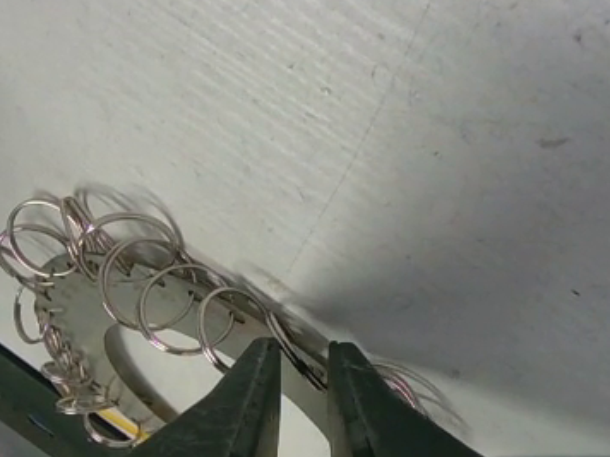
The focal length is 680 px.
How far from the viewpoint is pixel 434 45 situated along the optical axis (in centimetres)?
9.3

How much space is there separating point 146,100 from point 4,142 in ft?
0.21

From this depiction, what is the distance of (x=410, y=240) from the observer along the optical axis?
0.12m

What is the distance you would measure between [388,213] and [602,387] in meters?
0.05

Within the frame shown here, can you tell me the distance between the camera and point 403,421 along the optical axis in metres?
0.09

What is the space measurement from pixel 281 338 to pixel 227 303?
0.02 m

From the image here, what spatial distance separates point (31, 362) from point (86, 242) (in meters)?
0.16

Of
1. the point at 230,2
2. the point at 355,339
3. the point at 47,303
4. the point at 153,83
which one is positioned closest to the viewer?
the point at 230,2

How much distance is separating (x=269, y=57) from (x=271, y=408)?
2.48 inches

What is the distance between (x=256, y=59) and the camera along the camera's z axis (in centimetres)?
11.1

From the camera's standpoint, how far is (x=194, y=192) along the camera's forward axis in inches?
5.76

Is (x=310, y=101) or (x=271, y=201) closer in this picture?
(x=310, y=101)

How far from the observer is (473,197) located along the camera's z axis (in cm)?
10.7

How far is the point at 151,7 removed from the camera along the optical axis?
0.12 m

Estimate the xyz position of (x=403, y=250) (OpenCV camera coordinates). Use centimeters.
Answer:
(1.8, 0.4, 12.4)

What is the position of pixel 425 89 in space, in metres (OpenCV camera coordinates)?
(0.017, -0.020, 0.098)

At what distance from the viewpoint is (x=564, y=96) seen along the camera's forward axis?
8.7 centimetres

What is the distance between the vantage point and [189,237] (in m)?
0.16

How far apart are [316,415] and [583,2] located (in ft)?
0.42

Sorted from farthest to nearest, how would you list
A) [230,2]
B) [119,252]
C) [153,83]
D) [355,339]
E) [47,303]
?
[47,303] → [119,252] → [355,339] → [153,83] → [230,2]

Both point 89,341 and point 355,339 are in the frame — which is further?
point 89,341

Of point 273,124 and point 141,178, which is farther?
point 141,178

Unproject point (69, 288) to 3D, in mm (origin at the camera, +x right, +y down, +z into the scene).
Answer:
(-70, 18, 202)
